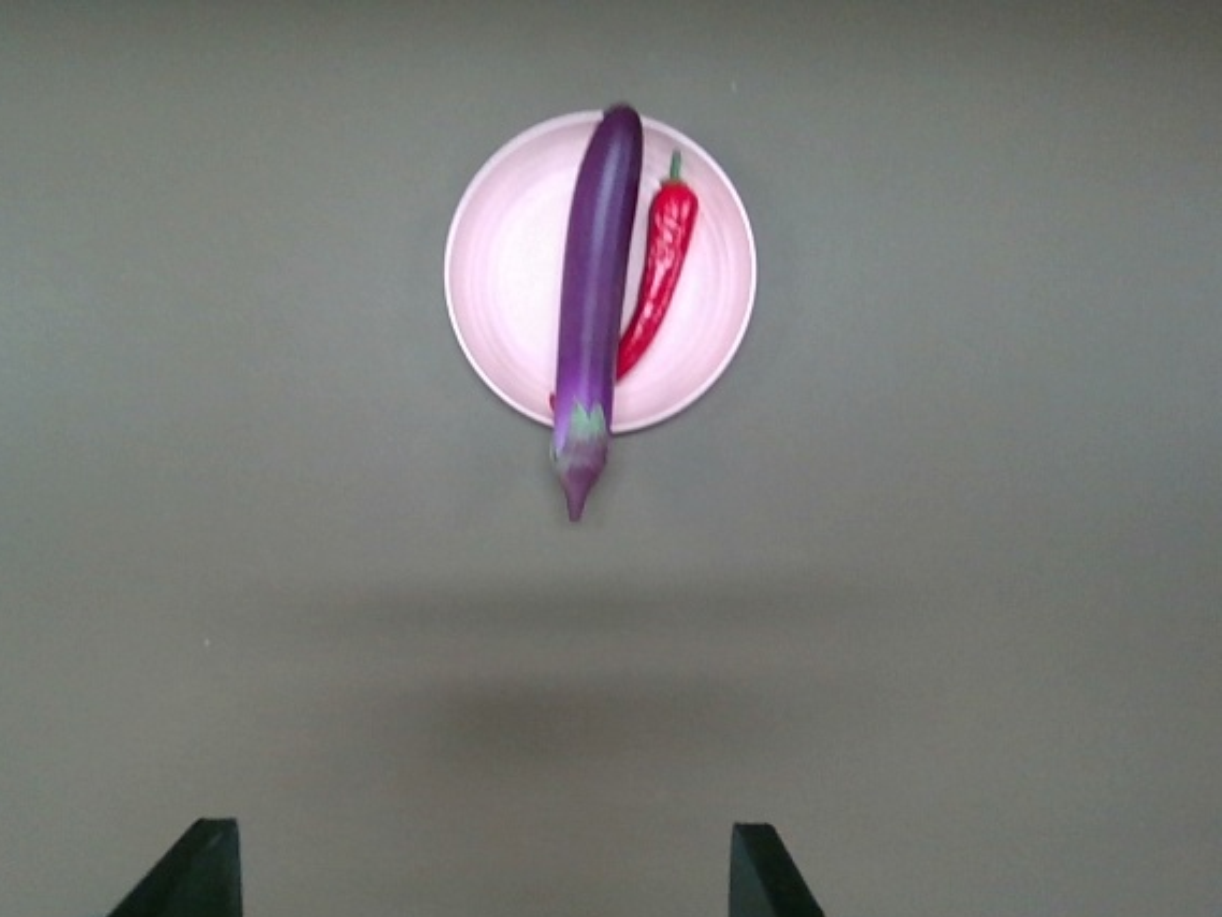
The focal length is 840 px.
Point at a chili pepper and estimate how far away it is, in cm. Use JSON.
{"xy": [658, 267], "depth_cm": 52.0}
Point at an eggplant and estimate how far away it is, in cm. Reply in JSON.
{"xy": [598, 282], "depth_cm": 48.9}
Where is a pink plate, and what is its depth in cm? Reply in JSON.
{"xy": [495, 282], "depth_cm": 54.8}
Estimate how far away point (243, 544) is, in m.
0.583
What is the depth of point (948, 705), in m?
0.568
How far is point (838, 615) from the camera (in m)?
0.566
